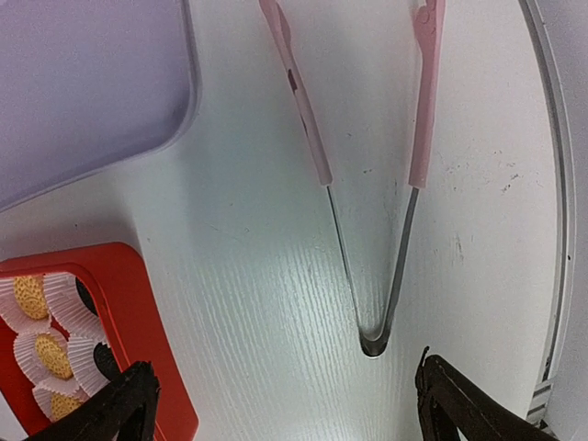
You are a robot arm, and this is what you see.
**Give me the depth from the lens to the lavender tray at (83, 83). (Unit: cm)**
18.1 centimetres

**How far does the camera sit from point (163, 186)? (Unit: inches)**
7.6 inches

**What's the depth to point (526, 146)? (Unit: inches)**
6.7 inches

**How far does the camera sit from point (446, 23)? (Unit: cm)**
16.1 centimetres

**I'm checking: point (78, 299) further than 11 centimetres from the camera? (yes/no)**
yes

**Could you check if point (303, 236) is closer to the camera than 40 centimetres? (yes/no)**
yes

